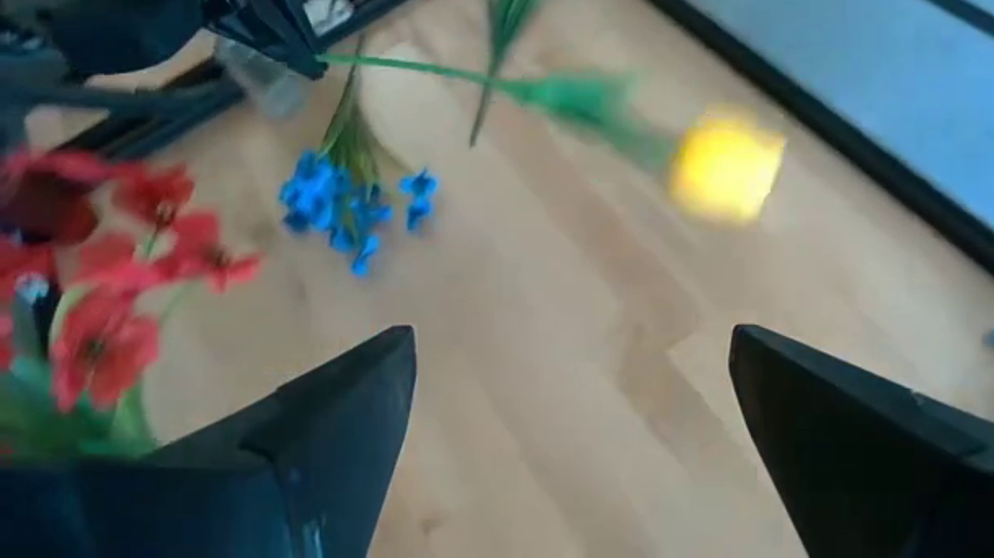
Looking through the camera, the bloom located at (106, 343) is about 6.7 in away.
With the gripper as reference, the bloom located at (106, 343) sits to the left.
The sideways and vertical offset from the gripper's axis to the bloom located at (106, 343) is 5.7 in to the left and 1.2 in down.
